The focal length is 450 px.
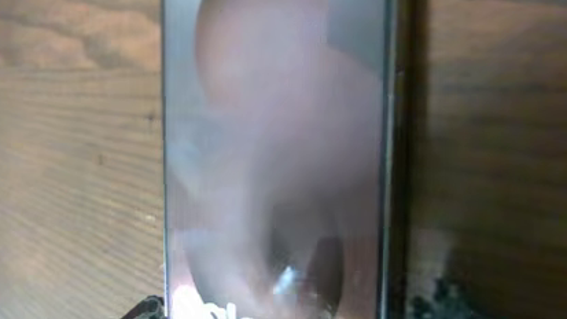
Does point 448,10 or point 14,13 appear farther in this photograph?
point 14,13

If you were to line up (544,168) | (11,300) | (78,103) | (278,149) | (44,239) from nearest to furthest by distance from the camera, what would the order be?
(544,168) < (278,149) < (78,103) < (44,239) < (11,300)

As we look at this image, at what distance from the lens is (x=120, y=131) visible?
0.550 feet

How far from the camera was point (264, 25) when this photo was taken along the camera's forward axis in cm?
10.7

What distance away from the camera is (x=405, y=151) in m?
0.095

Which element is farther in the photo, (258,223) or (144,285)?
(144,285)

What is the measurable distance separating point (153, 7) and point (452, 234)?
0.119 m

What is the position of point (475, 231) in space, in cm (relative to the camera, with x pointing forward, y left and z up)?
(8.9, -3.9, -1.5)

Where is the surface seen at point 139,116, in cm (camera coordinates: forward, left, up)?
(15.9, 5.1, 1.5)

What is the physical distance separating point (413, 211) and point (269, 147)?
0.118ft

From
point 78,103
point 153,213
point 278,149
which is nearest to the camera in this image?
point 278,149

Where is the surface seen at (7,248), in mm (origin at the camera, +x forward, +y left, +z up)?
(243, 150, -48)

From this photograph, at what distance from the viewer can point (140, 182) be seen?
0.528 ft

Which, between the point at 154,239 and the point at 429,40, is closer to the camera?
the point at 429,40

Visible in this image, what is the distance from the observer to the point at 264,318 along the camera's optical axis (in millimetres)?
111

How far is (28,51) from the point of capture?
21.3 centimetres

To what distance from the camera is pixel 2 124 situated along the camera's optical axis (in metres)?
0.238

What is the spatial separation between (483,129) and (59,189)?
18.2 centimetres

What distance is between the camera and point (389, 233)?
90 millimetres

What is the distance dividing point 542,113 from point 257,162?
2.44 inches

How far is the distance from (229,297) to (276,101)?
0.054 metres

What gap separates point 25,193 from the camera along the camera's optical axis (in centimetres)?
22.5

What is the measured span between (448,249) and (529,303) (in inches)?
0.69
